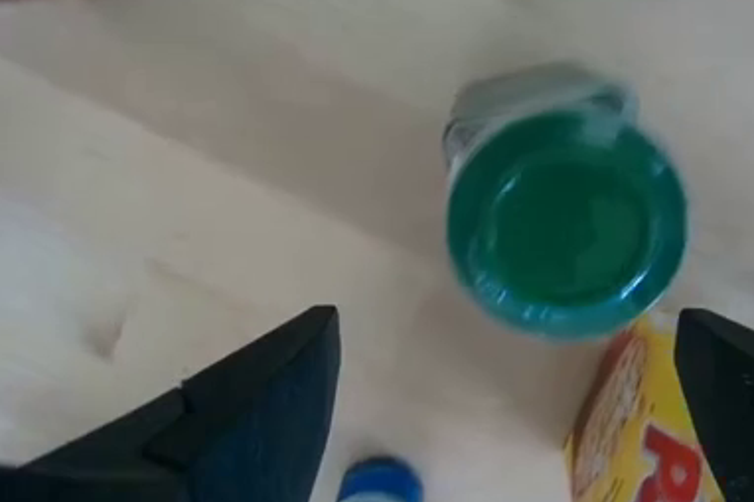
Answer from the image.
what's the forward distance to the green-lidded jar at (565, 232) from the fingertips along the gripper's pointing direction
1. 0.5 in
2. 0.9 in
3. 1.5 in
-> 1
